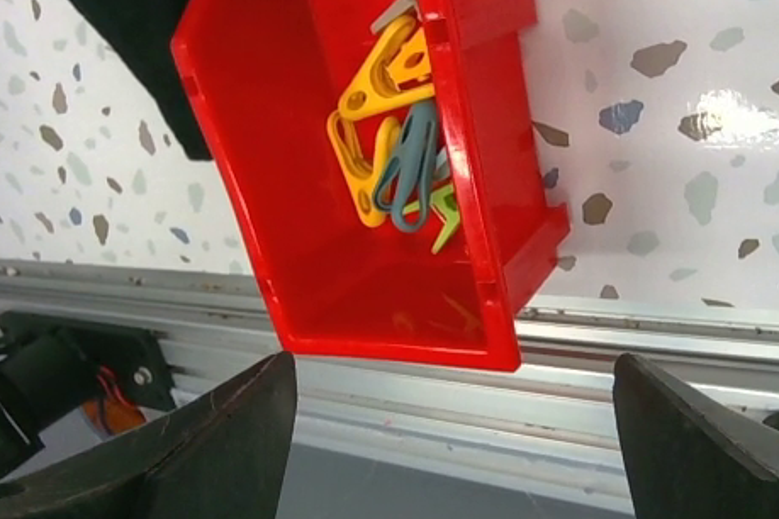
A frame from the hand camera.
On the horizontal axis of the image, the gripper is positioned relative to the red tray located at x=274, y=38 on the right.
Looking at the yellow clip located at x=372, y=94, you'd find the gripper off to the right in this shot.
